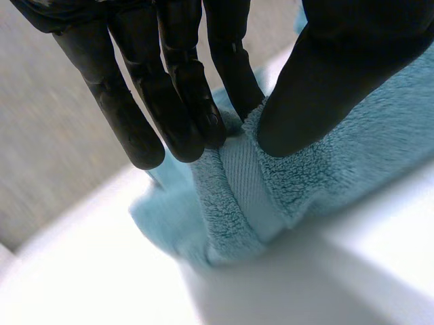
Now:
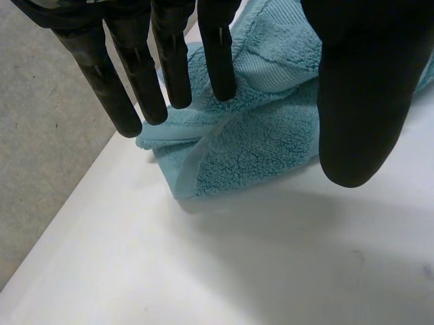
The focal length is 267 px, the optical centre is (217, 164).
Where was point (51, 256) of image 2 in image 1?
[66, 230]
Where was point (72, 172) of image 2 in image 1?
[112, 166]
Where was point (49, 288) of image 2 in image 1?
[51, 255]
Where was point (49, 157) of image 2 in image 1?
[99, 149]
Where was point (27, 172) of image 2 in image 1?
[79, 155]
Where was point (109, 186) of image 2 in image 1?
[126, 192]
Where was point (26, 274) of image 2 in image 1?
[47, 234]
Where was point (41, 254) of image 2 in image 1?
[63, 224]
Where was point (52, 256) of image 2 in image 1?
[67, 230]
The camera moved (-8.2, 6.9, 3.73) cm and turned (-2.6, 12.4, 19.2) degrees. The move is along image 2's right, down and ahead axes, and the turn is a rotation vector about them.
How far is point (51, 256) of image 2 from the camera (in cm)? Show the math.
Match in image 1: (66, 230)
Lens distortion: small
Without the rotation = (66, 230) rotated by (2.6, -12.4, -19.2) degrees = (17, 289)
Disparity in x = 17 − 51 = -34 px
Pixels from centre = 17 − 217 = -200 px
Depth = (focal length × move right − pixels from centre × move ahead) ÷ disparity = (267 × (-8.2) − (-200) × 3.73) ÷ (-34) = (-2189.4 − (-746)) ÷ (-34) = -1443.4 ÷ (-34) = 42.5 cm
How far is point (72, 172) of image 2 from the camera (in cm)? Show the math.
Match in image 1: (112, 166)
Lens distortion: small
Without the rotation = (112, 166) rotated by (2.6, -12.4, -19.2) degrees = (45, 202)
Disparity in y = 202 − 172 = 30 px
Pixels from centre = 202 − 164 = 38 px
Depth = (focal length × move down − pixels from centre × move ahead) ÷ disparity = (267 × 6.9 − 38 × 3.73) ÷ 30 = (1842.3 − 141.74) ÷ 30 = 1700.56 ÷ 30 = 56.7 cm
